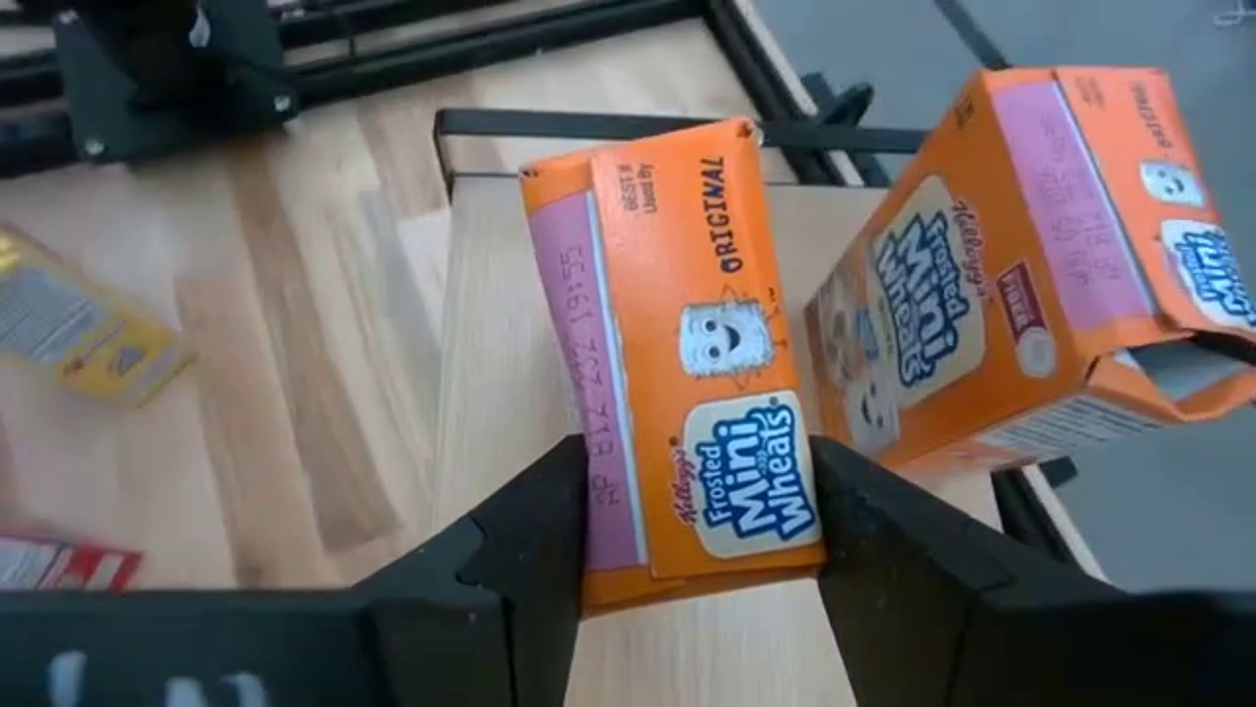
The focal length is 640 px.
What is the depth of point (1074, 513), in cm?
129.6
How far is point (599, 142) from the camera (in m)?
0.226
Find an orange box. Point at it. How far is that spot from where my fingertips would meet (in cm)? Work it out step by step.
Where the fingertips would meet: at (696, 466), depth: about 10.9 cm
Orange box: at (678, 364), depth: about 8.8 cm
Forward = object depth - fingertip depth = 8.8 - 10.9 = -2.1 cm
Right of the fingertips: about -0.5 cm
Down from the fingertips: about -1.8 cm
Straight-line distance = sqrt(forward^2 + right^2 + down^2) = sqrt((-2.1)^2 + (-0.5)^2 + (-1.8)^2) = 2.8 cm
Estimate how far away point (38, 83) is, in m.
0.389
